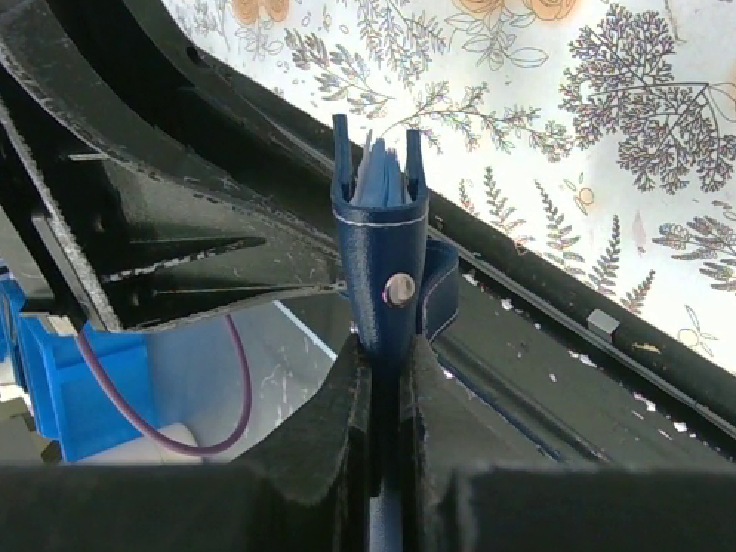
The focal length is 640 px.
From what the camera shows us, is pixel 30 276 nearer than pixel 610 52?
Yes

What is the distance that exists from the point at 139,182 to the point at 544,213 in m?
0.188

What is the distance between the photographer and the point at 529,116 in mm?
292

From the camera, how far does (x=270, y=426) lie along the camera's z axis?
22.75 inches

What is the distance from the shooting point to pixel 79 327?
0.655ft

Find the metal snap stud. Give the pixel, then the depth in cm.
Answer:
(397, 289), 11.5 cm

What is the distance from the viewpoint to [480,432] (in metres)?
0.088

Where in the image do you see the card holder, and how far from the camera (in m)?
[378,253], 0.112 m

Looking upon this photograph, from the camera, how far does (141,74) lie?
19.4 centimetres

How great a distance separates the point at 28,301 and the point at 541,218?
0.215m

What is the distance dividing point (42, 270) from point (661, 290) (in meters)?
0.230

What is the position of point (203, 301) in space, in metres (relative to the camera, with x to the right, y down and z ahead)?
(-0.052, 0.008, 0.206)

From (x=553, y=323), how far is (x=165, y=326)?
190 millimetres

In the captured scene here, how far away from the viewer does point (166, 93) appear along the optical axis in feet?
0.644

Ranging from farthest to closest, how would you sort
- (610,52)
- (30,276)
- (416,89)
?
1. (416,89)
2. (610,52)
3. (30,276)

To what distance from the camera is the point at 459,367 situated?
0.369m

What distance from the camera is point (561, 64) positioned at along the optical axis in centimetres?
27.3

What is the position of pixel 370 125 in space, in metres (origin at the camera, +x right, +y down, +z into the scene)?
(0.002, -0.089, 0.378)

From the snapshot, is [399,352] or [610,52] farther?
[610,52]
